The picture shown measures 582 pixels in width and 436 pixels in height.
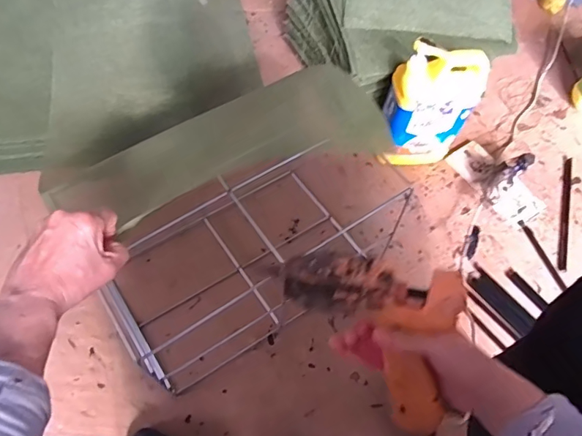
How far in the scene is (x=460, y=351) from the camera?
1.340 feet

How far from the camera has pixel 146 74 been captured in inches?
39.96

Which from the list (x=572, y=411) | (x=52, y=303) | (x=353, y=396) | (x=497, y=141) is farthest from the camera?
(x=497, y=141)

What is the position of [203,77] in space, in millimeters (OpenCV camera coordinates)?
(-197, -315, 1036)

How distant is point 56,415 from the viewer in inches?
28.68

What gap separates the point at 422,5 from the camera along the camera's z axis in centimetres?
90.6

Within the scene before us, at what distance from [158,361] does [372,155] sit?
0.568 meters

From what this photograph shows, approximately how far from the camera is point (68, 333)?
2.555 ft

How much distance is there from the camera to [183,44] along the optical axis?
107.7cm

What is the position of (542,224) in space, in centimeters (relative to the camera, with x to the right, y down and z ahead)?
(48.5, 1.2, 94.4)

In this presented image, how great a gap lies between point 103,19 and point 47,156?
433 mm

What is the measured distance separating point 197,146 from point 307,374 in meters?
0.436

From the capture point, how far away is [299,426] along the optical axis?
743 mm

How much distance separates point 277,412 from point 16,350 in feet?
1.721

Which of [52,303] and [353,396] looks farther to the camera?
[353,396]

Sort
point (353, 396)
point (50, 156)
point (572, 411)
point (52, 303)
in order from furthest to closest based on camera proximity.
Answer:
point (50, 156), point (353, 396), point (572, 411), point (52, 303)

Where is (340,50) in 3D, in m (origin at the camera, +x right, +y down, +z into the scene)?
(0.093, -0.321, 0.908)

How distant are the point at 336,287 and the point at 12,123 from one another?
2.816ft

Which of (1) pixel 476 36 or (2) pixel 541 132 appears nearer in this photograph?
(1) pixel 476 36

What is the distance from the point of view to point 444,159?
1.017 m

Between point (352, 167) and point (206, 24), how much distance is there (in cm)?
52.0

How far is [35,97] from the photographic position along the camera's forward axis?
0.981m

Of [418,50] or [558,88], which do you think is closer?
[418,50]
